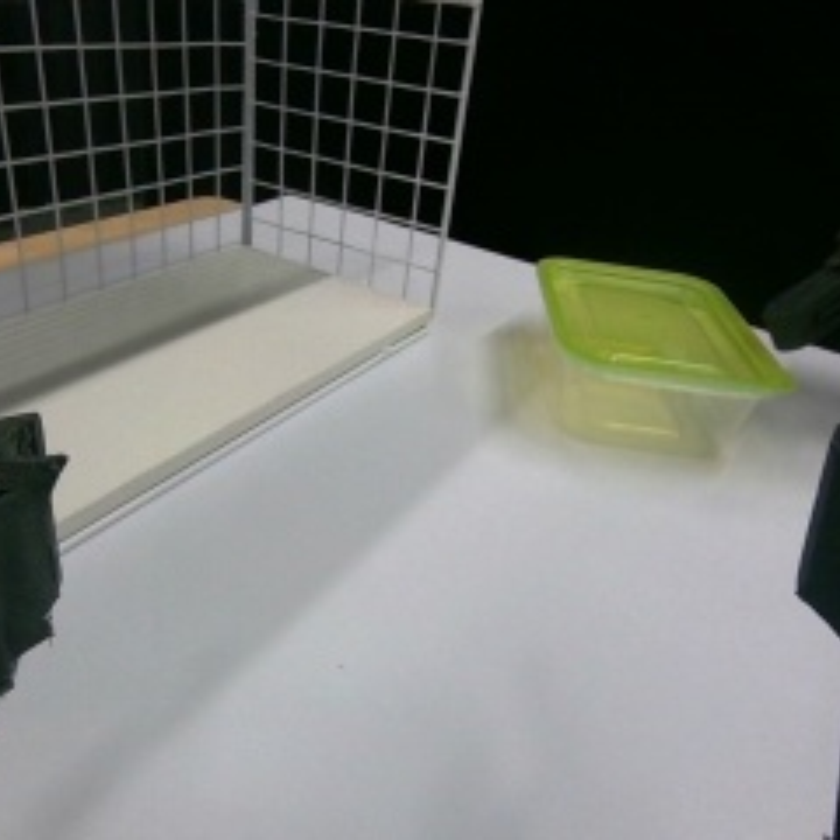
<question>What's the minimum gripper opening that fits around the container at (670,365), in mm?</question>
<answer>It's about 110 millimetres across.</answer>
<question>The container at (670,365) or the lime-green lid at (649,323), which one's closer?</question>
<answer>The container is in front.</answer>
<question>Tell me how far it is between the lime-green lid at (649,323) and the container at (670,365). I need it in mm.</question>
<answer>roughly 77 millimetres</answer>
